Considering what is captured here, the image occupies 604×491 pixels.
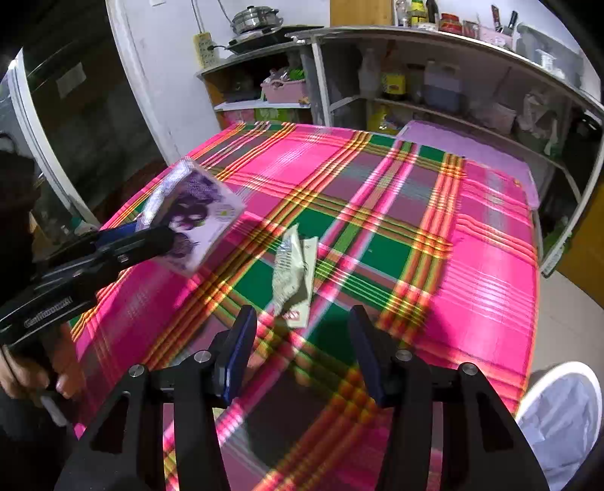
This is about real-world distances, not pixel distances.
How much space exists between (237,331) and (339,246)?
0.12 meters

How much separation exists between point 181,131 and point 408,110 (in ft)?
3.83

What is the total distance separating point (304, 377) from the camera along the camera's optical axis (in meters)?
0.13

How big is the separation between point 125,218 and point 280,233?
29.8 cm

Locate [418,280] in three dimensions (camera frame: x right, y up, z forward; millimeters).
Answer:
(89, -20, 159)

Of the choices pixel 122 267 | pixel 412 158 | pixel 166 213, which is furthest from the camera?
pixel 412 158

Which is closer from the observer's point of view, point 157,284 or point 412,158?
point 157,284

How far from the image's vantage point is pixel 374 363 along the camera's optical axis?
78mm

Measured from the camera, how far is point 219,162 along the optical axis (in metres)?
0.35

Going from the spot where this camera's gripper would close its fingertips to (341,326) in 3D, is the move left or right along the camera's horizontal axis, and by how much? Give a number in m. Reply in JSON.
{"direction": "right", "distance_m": 0.027}

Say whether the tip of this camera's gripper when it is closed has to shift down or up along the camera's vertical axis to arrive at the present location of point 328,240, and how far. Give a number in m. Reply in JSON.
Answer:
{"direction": "up", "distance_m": 0.048}

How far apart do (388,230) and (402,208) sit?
1.39 inches

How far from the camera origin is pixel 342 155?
290mm

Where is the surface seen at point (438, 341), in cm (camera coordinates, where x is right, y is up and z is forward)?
(9.2, -5.8, 12.7)

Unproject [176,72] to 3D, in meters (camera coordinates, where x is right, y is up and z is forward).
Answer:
(-0.649, 0.949, 0.800)

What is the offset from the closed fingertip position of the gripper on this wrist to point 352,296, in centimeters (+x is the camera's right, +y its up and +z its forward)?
(3.6, 0.6, 3.4)

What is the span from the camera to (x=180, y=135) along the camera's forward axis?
1043 mm

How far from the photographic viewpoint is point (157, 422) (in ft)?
0.16

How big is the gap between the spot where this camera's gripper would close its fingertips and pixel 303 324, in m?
0.03

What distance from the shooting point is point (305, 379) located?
0.431 feet

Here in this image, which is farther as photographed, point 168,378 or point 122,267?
point 122,267

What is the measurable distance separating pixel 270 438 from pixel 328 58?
100.4 cm

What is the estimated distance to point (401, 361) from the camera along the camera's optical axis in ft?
0.25

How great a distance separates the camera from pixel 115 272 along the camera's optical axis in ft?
0.33

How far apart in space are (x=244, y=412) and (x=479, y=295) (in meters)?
0.19

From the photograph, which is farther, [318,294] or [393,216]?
[393,216]

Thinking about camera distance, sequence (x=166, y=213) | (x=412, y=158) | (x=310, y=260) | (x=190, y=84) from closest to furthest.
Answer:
1. (x=166, y=213)
2. (x=310, y=260)
3. (x=412, y=158)
4. (x=190, y=84)
